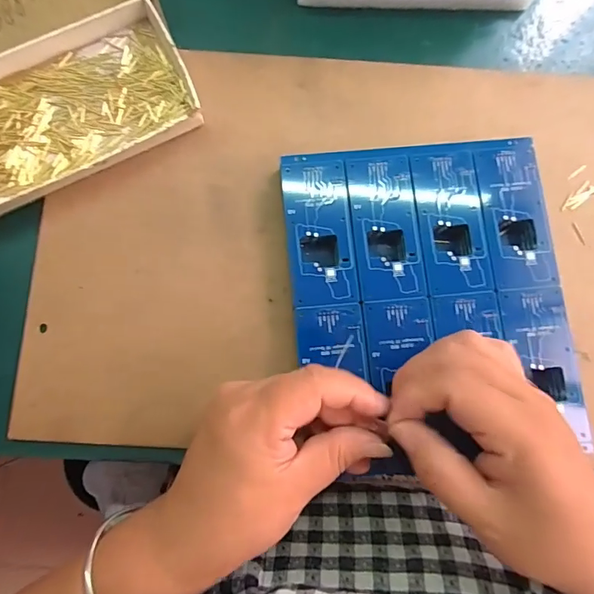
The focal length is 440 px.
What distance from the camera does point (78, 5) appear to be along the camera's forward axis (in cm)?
28.1

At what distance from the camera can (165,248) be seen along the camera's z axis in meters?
0.28

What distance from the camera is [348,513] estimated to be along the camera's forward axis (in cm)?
28.9

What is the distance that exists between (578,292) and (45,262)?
346 mm

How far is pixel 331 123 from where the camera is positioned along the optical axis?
0.29 meters

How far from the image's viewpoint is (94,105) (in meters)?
0.28

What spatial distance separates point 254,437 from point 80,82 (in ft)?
0.85

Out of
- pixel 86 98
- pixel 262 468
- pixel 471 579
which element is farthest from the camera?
pixel 86 98

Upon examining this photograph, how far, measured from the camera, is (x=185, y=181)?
0.934ft

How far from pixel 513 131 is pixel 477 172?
5.5 centimetres

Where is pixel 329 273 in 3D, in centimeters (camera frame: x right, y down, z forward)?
(1.9, -1.6, 26.6)

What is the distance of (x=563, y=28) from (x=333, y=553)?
38.9cm

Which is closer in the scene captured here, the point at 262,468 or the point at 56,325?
the point at 262,468

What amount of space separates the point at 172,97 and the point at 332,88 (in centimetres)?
11.0

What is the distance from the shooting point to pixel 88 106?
0.28 metres

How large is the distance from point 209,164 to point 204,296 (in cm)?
8.9

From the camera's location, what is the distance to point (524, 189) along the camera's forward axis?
0.28 meters

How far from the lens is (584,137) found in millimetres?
305

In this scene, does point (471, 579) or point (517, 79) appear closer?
point (471, 579)

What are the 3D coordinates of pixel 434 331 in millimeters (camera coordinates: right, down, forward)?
(81, 19, 267)

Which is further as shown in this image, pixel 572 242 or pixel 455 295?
pixel 572 242

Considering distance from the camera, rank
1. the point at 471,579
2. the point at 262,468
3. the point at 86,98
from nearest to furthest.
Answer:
the point at 262,468
the point at 471,579
the point at 86,98

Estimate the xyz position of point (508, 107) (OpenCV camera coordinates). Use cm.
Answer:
(14.7, -13.4, 30.4)
